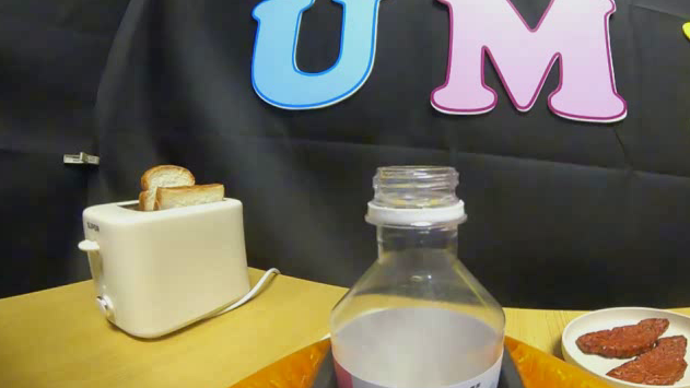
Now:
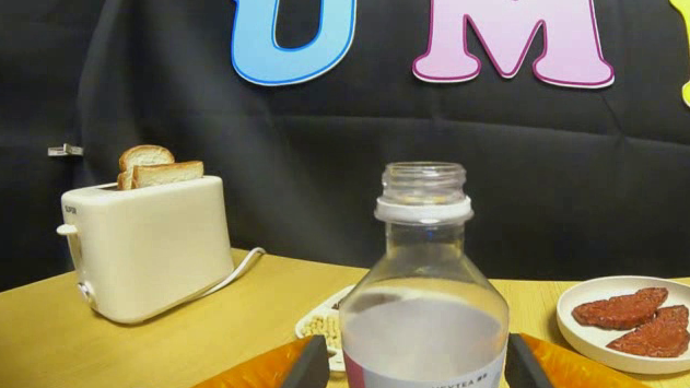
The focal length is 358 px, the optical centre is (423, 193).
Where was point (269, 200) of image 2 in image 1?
[286, 223]
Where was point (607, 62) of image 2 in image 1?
[620, 96]
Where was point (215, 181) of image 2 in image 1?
[236, 205]
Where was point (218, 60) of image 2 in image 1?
[238, 79]
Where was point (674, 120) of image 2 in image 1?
[683, 153]
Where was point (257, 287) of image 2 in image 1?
[273, 307]
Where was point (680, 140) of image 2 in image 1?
[689, 173]
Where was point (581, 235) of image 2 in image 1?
[588, 265]
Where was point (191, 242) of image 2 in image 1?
[211, 262]
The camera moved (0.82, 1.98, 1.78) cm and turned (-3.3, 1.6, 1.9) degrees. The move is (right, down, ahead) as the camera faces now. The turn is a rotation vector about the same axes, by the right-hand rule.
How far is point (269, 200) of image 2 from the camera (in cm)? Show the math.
In image 1: (286, 223)
Lens distortion: too large to triangulate
Depth by eye ≈ 64.7 cm
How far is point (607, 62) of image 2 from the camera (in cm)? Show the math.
In image 1: (620, 96)
Lens distortion: too large to triangulate
Depth by eye ≈ 51.1 cm
